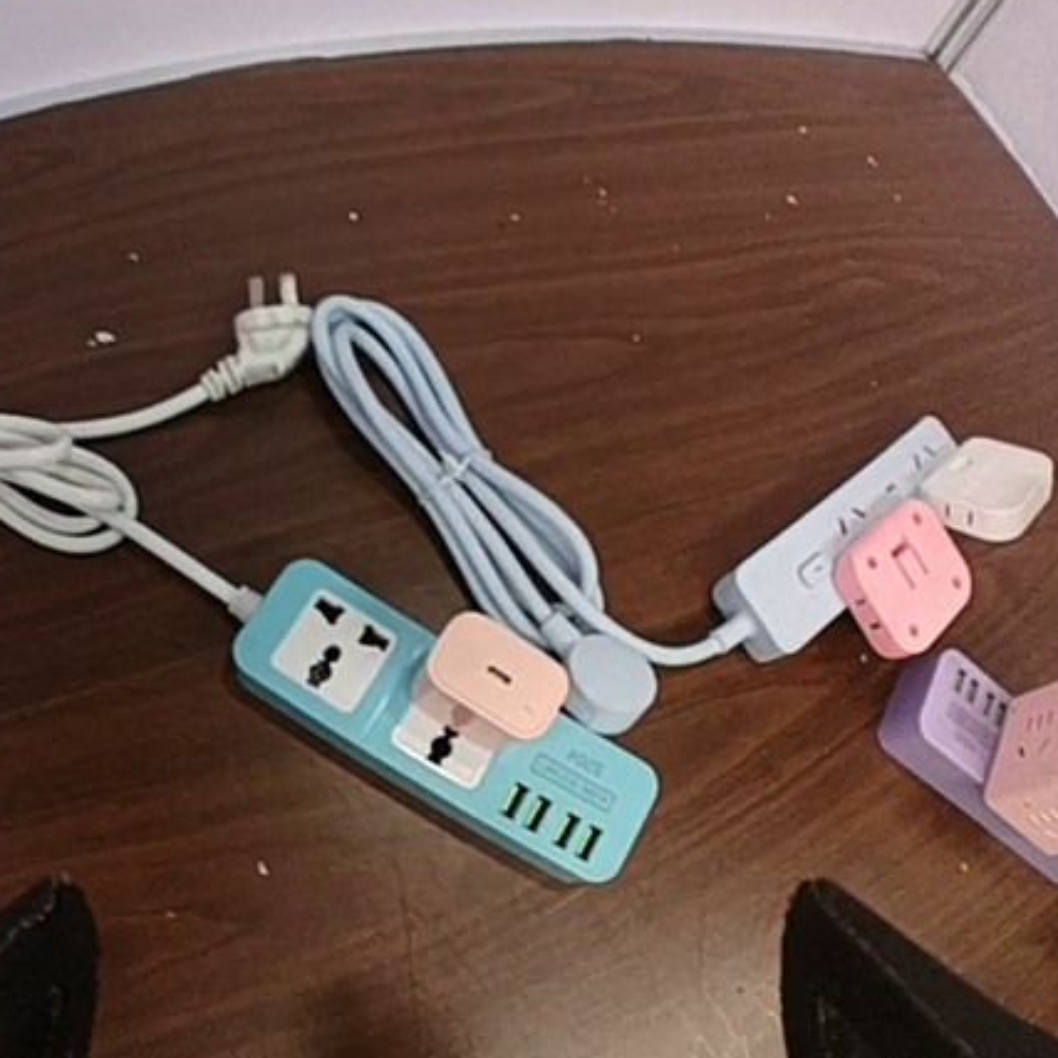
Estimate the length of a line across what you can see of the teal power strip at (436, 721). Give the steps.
Real span ≈ 15.8 cm
Endpoints: (255, 611), (634, 843)
Span in the image = √((634 − 255)² + (843 − 611)²) = 444 px
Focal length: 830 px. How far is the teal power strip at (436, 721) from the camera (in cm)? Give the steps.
Distance from the camera = focal length × real span ÷ span in the image = 830 × 15.8 ÷ 444 = 29.5 cm
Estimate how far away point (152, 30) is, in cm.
41.6
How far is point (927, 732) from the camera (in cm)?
31.2
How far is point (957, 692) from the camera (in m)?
0.324
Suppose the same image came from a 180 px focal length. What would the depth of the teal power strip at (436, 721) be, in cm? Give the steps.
Distance from the camera = focal length × real span ÷ span in the image = 180 × 15.8 ÷ 444 = 6.4 cm
